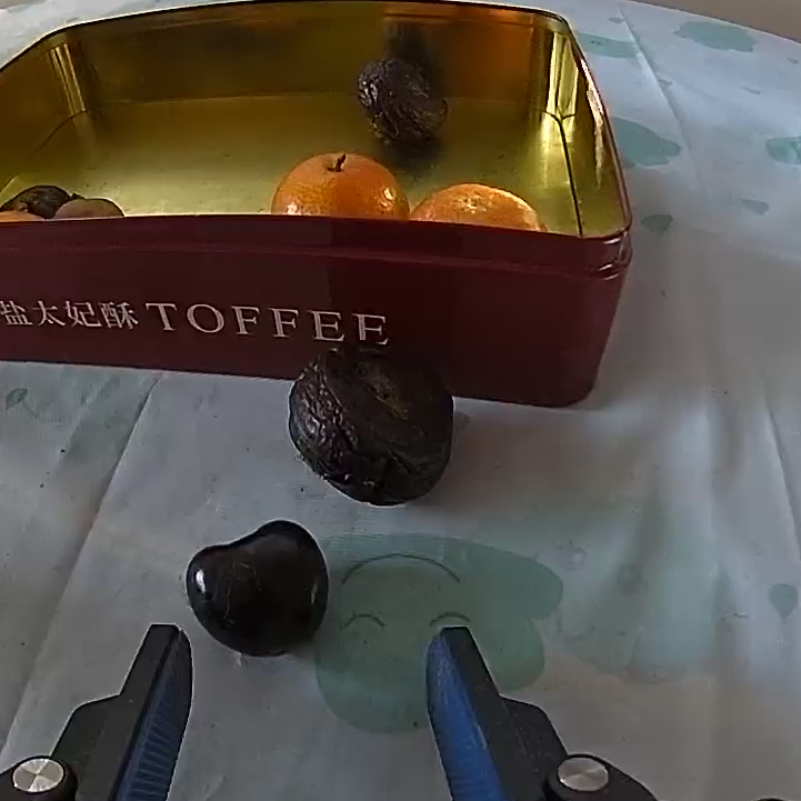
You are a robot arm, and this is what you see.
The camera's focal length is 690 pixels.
[request] Splitting the photo down the middle, which half would be wrong to throw away if the smooth dark fruit at (258, 587) is needed, right or left?
[reply] Left.
[request] Would turning the camera right reduce the error in centring the smooth dark fruit at (258, 587)?
[reply] No.
[request] Which has less clearance from the photo's top edge, the wrinkled fruit at (369, 426) or the smooth dark fruit at (258, 587)?
[reply] The wrinkled fruit.
